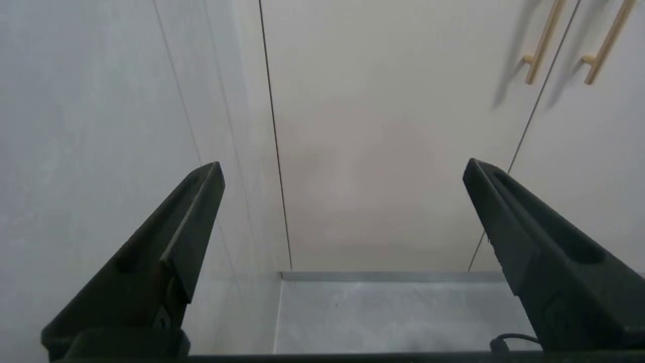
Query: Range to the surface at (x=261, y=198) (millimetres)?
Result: around 558 mm
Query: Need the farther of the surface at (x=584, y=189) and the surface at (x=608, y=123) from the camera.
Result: the surface at (x=584, y=189)
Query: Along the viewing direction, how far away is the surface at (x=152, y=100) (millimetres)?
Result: around 206 mm
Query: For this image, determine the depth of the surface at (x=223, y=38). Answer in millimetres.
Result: around 345 mm
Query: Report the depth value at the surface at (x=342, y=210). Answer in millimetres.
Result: around 615 mm
